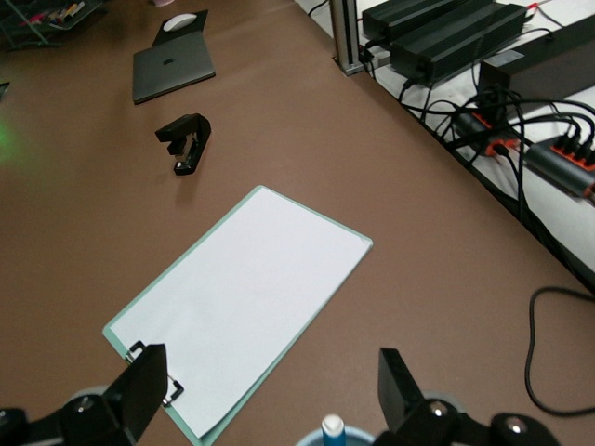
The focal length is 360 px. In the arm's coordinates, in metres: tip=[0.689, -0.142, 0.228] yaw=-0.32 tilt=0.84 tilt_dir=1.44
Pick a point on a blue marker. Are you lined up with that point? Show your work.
Blue marker: at (333, 430)
Spot straight below the gripper: (338, 441)
Gap right in the image ≈ 0.009 m
Gap up in the image ≈ -0.012 m (measured parallel to the ground, though from here the point appears above the landing spot)
Image right, in the arm's axes = (cos(yaw), sin(yaw)) = (cos(-0.32), sin(-0.32)) = (0.949, -0.315)
Image up, in the arm's axes = (-sin(yaw), cos(yaw)) = (0.315, 0.949)
Move = gap right · image right + gap up · image up = 0.009 · (0.949, -0.315) + (-0.012) · (0.315, 0.949) = (0.005, -0.014) m
New position = tip + move = (0.689, -0.142) + (0.005, -0.014) = (0.694, -0.156) m
Distance to move = √(0.005² + (-0.014)²) = 0.015 m
Lined up (within 0.02 m)? 0.015 < 0.02, so yes
